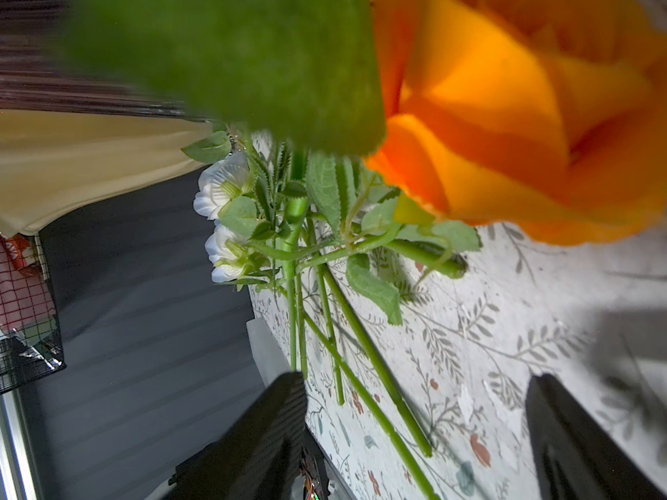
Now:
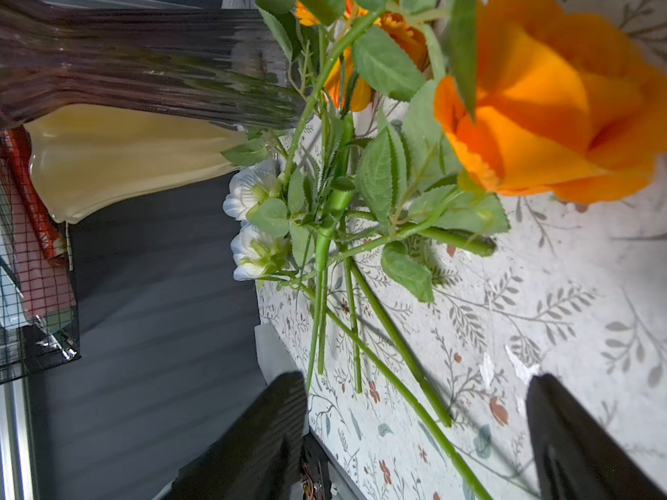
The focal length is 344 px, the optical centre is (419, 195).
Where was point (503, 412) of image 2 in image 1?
[485, 452]
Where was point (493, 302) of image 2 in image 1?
[468, 330]
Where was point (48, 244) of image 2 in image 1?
[17, 254]
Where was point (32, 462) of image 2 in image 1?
[32, 468]
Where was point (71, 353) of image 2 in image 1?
[56, 364]
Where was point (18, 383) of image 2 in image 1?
[8, 394]
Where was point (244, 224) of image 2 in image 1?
[217, 223]
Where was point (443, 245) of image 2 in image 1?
[410, 259]
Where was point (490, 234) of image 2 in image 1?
[460, 252]
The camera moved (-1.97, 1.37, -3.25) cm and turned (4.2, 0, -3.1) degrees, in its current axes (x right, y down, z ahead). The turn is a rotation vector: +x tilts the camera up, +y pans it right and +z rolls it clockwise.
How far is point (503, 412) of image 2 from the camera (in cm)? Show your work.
Match in image 1: (485, 452)
Lens distortion: small, but non-square pixels can throw off triangulation
Estimated depth ≈ 17.2 cm
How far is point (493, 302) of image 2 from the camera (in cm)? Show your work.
Match in image 1: (468, 330)
Lens distortion: small, but non-square pixels can throw off triangulation
Estimated depth ≈ 16.9 cm
